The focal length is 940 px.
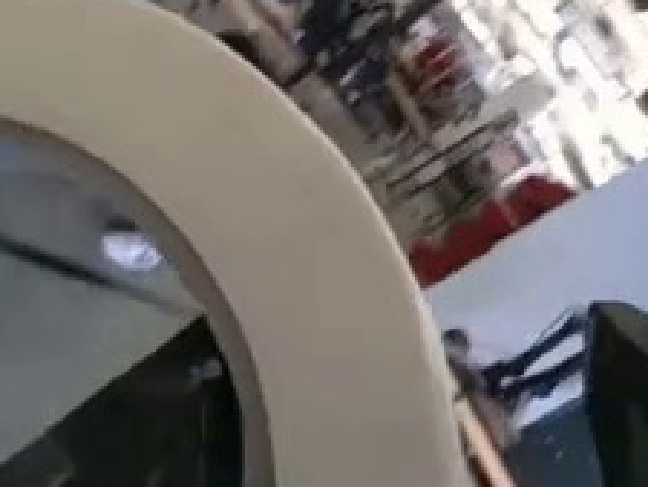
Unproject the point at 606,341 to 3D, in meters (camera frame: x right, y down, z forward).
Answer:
(0.029, 0.010, 0.098)

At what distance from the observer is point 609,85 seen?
4.450 metres

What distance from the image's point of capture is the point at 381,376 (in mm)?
91

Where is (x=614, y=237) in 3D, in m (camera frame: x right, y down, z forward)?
(1.359, -0.031, 4.390)

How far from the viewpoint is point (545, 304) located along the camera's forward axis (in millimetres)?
4385

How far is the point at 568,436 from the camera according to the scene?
10.650ft

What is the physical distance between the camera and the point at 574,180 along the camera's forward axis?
450.7 cm

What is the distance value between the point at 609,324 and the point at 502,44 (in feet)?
14.829

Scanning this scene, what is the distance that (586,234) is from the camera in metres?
4.428

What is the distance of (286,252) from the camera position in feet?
0.308

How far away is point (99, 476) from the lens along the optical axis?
0.067 metres

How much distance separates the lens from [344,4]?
3757 millimetres

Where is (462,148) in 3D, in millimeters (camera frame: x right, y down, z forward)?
(669, -466, 4540)
